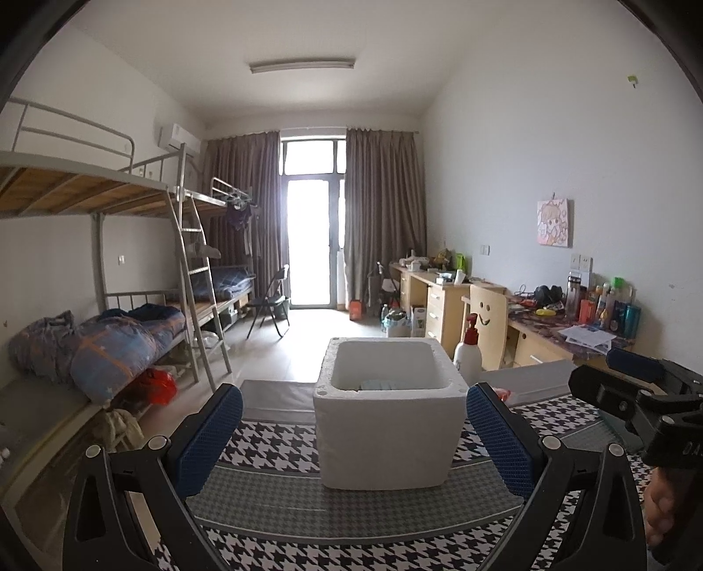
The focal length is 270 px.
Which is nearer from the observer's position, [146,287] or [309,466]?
[309,466]

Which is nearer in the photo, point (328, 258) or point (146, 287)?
point (146, 287)

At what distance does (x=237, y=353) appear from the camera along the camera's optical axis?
244.2cm

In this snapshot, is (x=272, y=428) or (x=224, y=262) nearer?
(x=272, y=428)

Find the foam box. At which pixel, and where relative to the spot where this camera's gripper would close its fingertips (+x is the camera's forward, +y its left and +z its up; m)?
(389, 417), offset (0.136, -0.038, -0.083)

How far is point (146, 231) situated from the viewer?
226.4cm

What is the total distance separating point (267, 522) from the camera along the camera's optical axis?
0.782ft

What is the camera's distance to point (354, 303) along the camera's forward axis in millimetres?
3552

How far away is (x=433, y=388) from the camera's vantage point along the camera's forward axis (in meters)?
0.381

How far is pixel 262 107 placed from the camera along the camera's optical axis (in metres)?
2.982

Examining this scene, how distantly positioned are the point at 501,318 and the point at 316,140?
3.742m

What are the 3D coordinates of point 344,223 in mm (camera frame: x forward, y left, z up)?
(3786, 130, 1195)

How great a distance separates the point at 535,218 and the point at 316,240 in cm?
301.5

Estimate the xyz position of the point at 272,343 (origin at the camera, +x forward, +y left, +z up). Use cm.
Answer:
(274.4, 85.1, -39.4)

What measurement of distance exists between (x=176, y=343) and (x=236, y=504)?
5.467 feet

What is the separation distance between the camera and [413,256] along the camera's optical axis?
3.437 metres

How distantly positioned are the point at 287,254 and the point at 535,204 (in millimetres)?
3220

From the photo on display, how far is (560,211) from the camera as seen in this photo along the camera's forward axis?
1213 mm
